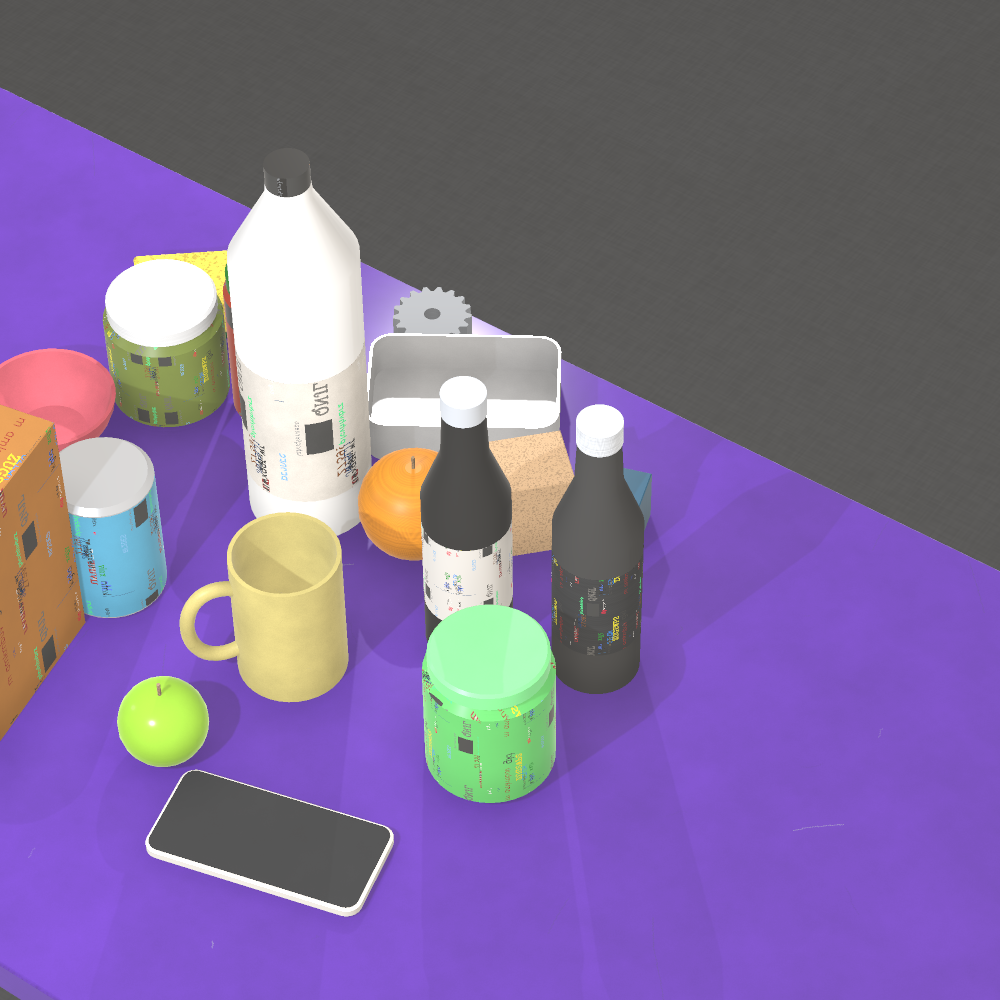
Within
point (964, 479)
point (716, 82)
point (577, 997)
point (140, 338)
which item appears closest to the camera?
point (577, 997)

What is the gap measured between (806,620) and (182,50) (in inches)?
63.81

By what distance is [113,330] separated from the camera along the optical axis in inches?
91.68

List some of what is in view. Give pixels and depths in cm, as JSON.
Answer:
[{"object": "can", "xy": [114, 525], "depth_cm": 217.9}, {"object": "tray", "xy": [441, 357], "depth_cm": 240.2}]

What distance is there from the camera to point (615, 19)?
3675 millimetres

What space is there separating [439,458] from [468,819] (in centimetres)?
23.6

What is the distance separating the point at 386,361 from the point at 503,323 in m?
0.943

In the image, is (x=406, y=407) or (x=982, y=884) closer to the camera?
(x=982, y=884)

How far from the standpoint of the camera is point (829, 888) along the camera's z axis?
2.087 meters

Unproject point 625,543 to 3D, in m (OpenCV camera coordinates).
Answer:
(0.081, 0.028, 2.100)

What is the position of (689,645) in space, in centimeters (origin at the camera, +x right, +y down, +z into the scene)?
(12.9, 9.9, 222.8)

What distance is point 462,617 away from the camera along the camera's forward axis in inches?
82.75

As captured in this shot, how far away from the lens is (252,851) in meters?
2.102

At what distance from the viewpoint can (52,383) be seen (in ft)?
7.826

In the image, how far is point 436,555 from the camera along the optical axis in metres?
2.148

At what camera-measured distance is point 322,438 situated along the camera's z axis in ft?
7.302

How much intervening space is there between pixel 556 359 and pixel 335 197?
1.130m

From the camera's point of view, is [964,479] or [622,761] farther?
[964,479]
